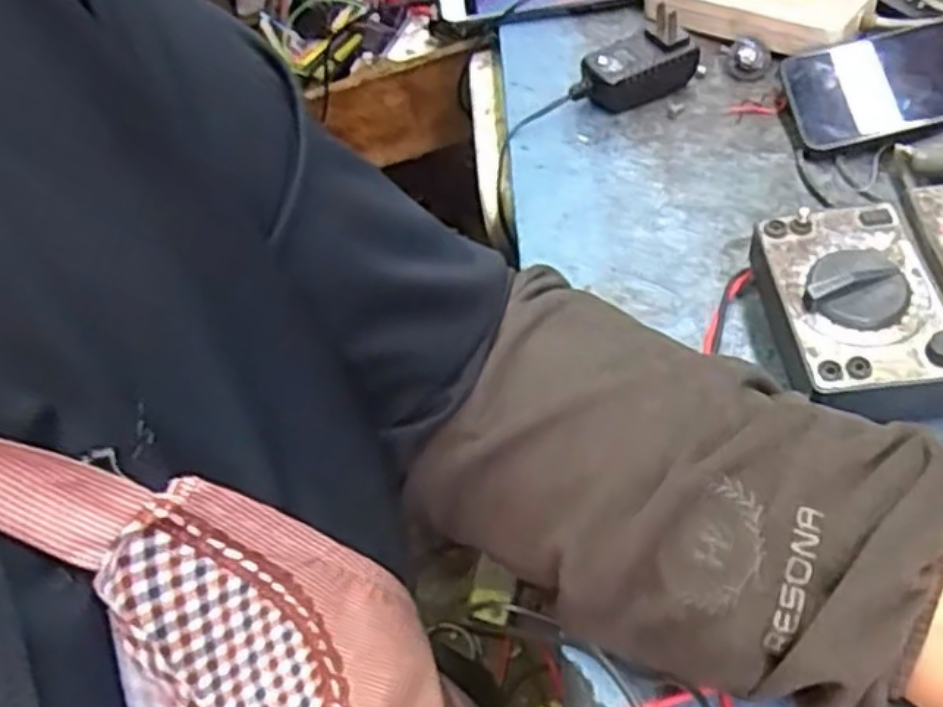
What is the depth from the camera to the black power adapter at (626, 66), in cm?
57.1
